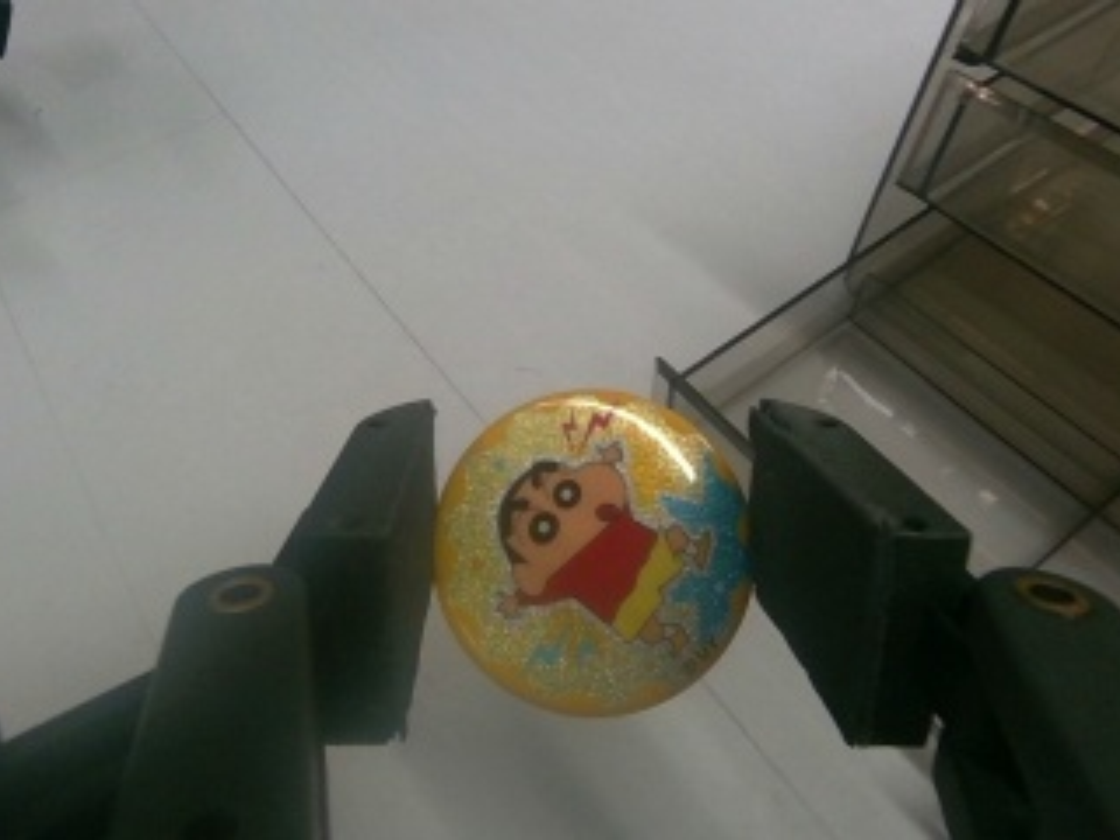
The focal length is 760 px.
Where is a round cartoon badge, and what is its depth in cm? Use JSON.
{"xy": [593, 568], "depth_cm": 8.5}
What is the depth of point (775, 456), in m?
0.08
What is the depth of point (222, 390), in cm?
20.9
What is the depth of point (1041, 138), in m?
0.15
